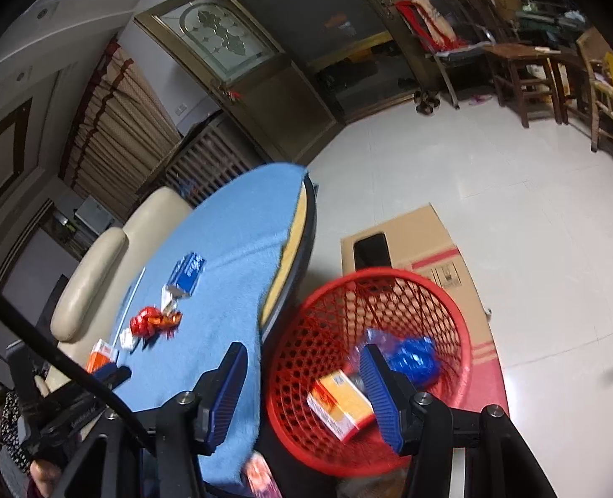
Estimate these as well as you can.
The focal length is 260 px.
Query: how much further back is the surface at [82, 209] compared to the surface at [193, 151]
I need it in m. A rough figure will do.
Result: 0.9m
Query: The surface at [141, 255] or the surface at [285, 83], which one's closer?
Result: the surface at [141, 255]
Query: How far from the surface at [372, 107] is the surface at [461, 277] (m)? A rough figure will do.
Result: 2.3m
